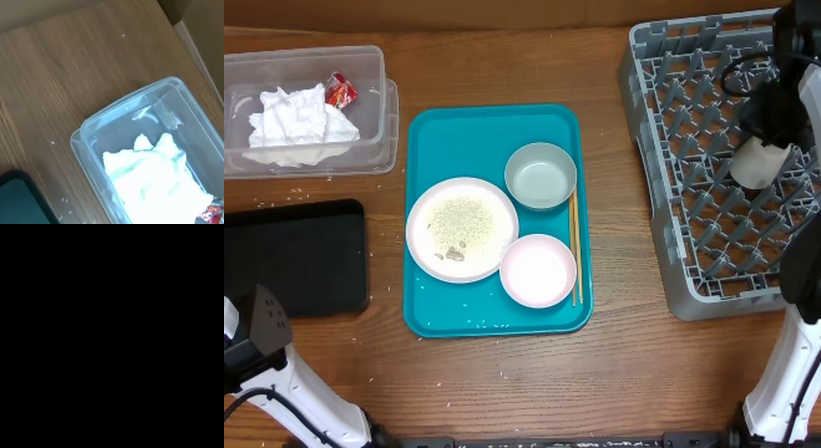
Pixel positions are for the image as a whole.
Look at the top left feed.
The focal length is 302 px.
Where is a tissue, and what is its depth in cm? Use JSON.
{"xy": [152, 185], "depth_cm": 48.0}
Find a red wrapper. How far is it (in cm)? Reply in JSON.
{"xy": [212, 211], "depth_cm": 49.1}
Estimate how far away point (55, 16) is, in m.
0.57
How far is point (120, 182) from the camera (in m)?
0.48
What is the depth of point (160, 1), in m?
0.71
